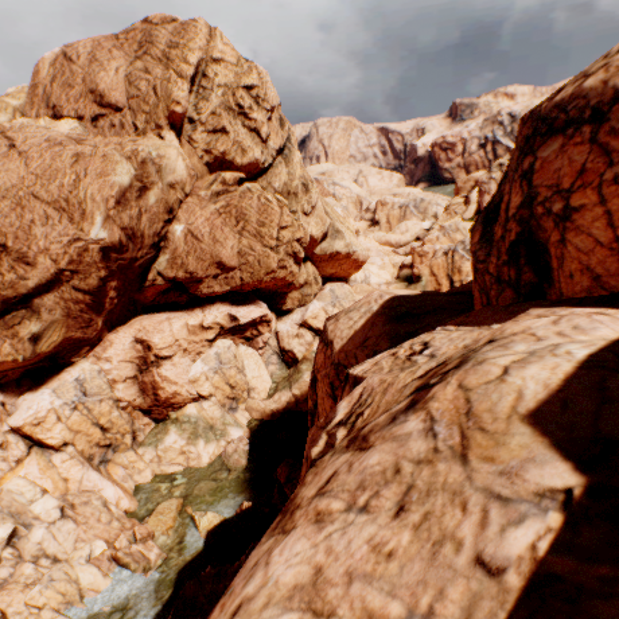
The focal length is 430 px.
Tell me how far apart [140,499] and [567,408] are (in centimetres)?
3245

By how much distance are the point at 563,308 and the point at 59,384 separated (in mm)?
32173

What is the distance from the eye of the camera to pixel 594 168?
10058 mm

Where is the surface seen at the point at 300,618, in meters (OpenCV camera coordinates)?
(-0.11, 3.83, 4.96)

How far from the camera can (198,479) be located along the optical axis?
32.0 meters

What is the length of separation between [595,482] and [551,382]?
1.84 m

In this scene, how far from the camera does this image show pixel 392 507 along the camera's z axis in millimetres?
5781

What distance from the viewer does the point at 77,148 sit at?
96.3ft

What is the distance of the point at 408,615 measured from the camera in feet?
14.4

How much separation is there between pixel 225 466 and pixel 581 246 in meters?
29.7

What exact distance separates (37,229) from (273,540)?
1074 inches

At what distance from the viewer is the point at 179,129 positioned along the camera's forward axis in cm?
3910

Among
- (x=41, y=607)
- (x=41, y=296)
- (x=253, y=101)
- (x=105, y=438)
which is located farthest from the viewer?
(x=253, y=101)

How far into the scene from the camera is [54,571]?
22.3 meters

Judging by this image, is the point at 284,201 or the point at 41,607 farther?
the point at 284,201

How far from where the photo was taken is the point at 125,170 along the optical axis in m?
30.6

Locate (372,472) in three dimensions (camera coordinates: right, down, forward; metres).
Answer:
(0.99, 2.60, 6.58)

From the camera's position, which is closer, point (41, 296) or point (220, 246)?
point (41, 296)

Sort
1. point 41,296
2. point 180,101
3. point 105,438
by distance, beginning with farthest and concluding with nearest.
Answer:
1. point 180,101
2. point 105,438
3. point 41,296

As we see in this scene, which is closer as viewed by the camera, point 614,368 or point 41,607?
point 614,368

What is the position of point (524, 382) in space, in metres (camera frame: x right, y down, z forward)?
(3.23, 1.13, 6.48)

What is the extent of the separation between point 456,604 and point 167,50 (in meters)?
44.3

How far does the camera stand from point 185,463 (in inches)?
1340
